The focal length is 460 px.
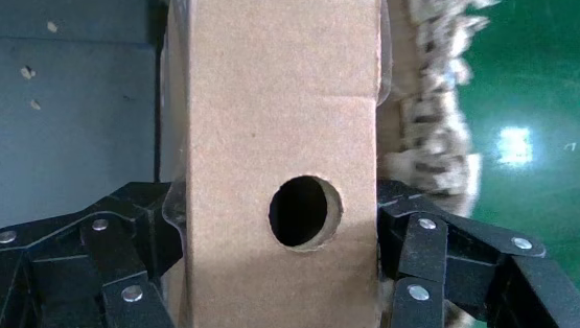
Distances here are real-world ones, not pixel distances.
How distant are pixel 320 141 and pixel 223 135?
0.084 feet

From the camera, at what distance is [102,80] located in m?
0.330

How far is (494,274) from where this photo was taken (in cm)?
11.2

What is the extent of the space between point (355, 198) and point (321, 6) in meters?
0.051

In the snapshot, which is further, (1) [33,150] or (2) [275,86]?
(1) [33,150]

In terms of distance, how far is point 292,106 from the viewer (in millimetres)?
117

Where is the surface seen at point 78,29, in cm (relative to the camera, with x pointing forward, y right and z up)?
(30.5, -14.9, 9.5)

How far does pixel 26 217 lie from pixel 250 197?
28.4 centimetres

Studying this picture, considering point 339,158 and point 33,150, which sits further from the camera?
point 33,150

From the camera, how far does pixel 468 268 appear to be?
11.3 cm

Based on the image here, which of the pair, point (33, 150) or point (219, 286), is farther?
point (33, 150)

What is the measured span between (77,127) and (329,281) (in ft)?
0.899

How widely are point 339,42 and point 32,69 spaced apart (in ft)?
0.918

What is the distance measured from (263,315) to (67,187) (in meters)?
0.271

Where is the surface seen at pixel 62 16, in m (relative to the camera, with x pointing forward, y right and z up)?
(0.299, -0.159, 0.103)

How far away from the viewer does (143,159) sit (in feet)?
1.152

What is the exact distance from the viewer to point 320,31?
0.388 feet

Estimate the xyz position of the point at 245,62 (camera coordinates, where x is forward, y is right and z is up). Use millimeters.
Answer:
(113, -11, 26)

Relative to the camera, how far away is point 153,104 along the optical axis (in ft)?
1.137

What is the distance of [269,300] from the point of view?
0.118 metres

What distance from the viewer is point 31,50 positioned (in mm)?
309
